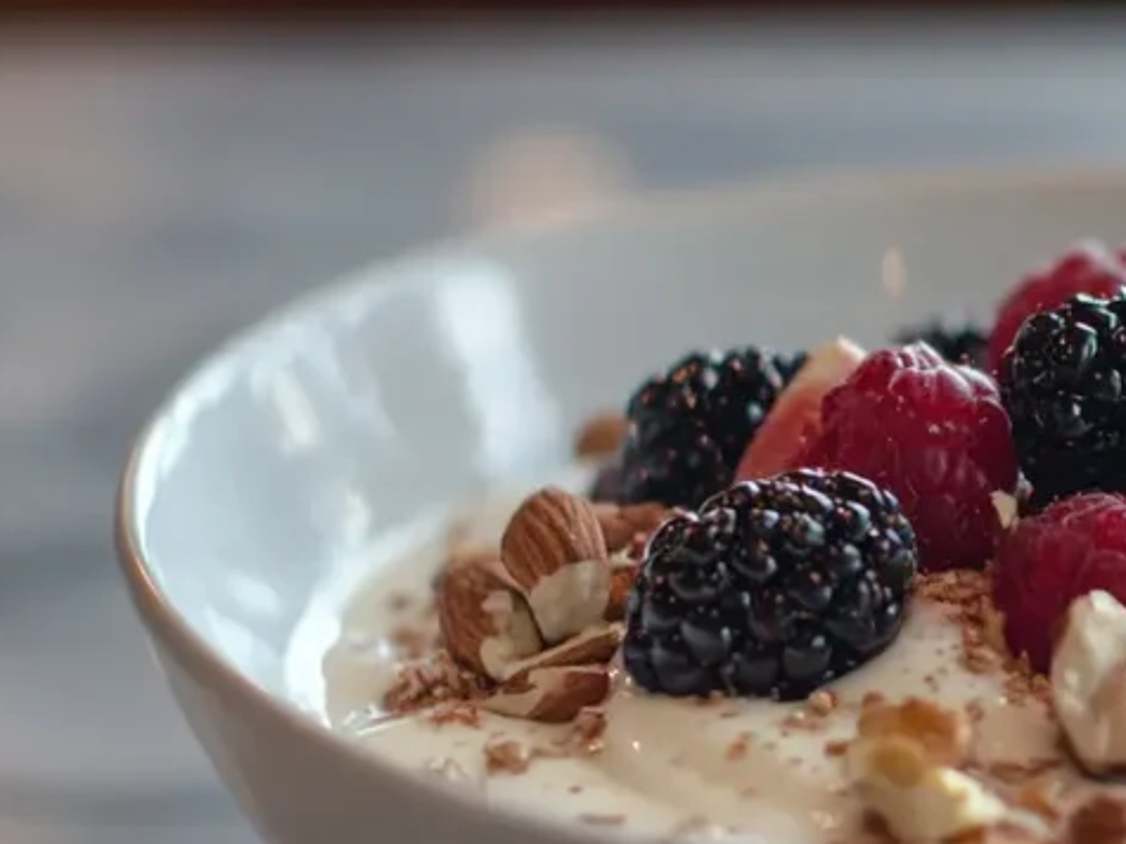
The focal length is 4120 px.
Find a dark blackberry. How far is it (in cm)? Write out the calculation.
Location: (771, 586)
Edges: (624, 648), (911, 532)
Size in pixels = sqrt((911 - 624)^2 + (648 - 532)^2) = 310 px
Physical size ≈ 2.6 cm
Depth = focal length * physical size / size in pixels = 4120 * 2.6 / 310 = 34.6 cm
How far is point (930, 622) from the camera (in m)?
0.358
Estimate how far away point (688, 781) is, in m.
0.340
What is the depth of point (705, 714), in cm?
34.7
